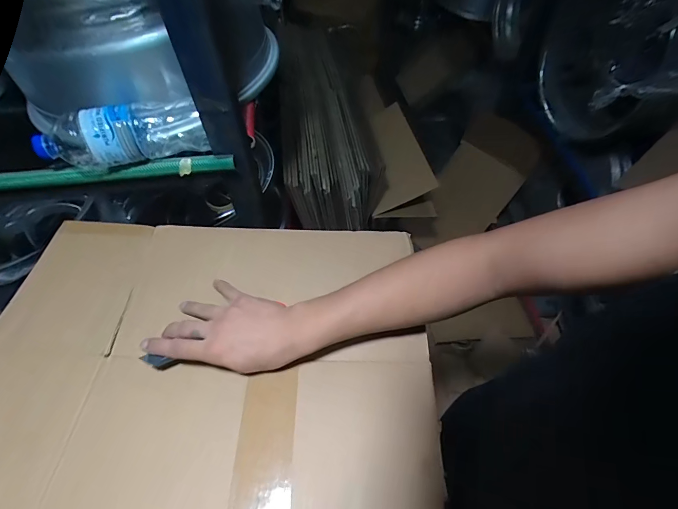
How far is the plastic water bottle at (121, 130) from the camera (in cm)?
47.7
